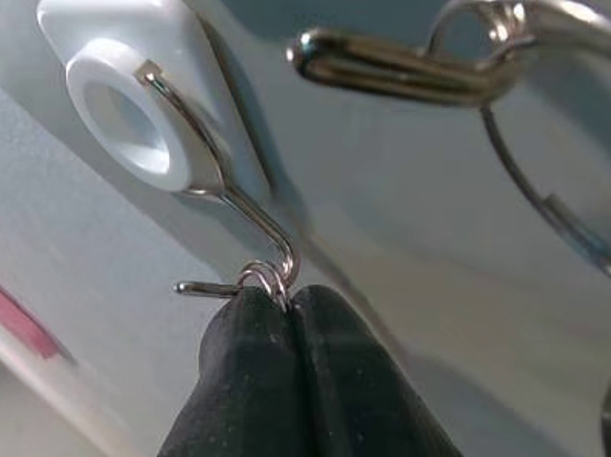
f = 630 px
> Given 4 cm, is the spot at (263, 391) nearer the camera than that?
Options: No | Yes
No
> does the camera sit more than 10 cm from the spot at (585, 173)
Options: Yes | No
No
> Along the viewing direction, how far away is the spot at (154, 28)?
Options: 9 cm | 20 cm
9 cm
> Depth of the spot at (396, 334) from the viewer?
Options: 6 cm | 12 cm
12 cm
